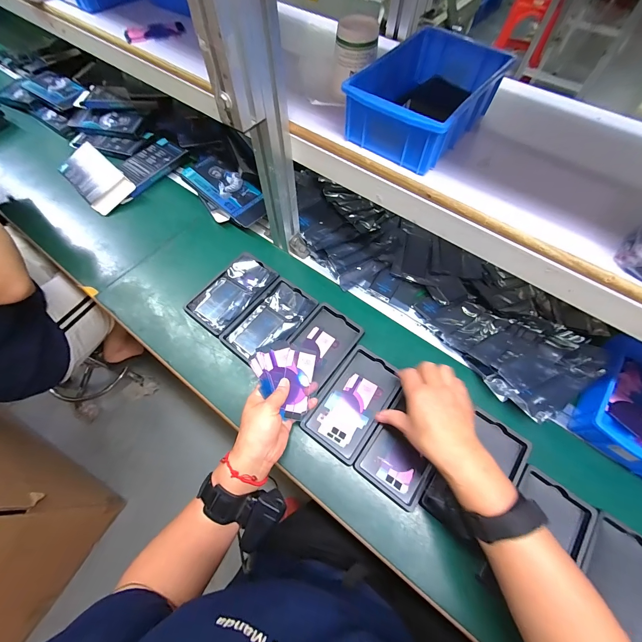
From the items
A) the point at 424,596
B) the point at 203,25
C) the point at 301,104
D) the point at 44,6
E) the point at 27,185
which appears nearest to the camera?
the point at 203,25

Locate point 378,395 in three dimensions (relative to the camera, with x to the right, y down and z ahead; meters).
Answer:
(0.090, 0.116, 0.464)

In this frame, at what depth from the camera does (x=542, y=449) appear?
455mm

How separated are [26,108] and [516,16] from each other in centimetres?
259.5

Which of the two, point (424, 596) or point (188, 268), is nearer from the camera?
point (424, 596)

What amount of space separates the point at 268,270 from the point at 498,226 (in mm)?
369

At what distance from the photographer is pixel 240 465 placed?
35.2 cm

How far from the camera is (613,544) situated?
37.5 centimetres

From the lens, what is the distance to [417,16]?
0.499 m

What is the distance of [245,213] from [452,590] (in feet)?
2.189

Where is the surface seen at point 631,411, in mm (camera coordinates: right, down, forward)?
(474, 137, 456)

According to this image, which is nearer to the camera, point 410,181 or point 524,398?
point 410,181

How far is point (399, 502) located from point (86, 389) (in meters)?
1.168

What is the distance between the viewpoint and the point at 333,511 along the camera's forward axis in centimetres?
40.6

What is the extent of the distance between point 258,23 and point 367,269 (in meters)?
0.364

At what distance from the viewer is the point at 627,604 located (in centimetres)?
35.5

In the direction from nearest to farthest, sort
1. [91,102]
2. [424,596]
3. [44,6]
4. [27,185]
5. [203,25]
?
[203,25], [424,596], [44,6], [91,102], [27,185]

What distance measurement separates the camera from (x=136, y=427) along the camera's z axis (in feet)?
3.665

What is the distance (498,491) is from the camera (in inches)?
11.85

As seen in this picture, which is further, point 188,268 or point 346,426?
point 188,268

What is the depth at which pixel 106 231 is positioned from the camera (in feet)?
2.047

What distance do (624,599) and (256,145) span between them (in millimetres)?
735

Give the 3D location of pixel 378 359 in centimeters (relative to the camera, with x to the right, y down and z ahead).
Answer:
(9.2, 6.1, 47.9)
